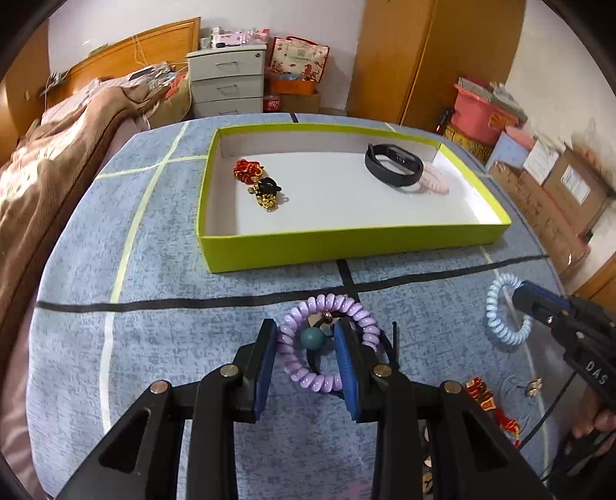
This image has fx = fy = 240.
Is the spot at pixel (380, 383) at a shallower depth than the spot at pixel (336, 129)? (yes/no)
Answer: yes
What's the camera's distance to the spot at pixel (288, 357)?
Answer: 11.2 cm
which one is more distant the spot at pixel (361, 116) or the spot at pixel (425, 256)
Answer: the spot at pixel (361, 116)
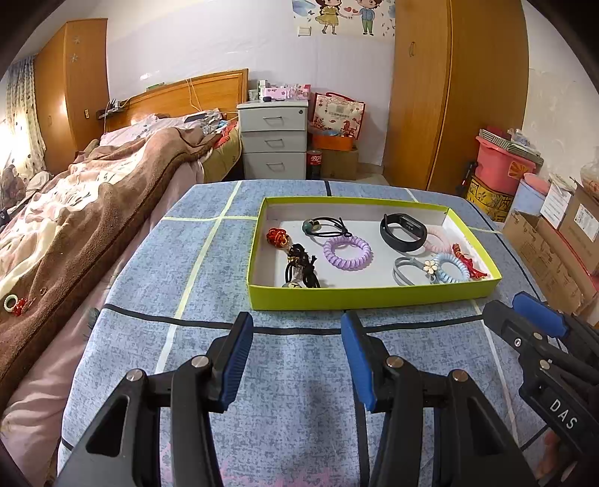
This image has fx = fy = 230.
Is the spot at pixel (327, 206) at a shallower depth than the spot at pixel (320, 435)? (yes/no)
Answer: no
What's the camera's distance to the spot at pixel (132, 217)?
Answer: 47.6 cm
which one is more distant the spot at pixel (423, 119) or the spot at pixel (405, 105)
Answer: the spot at pixel (405, 105)
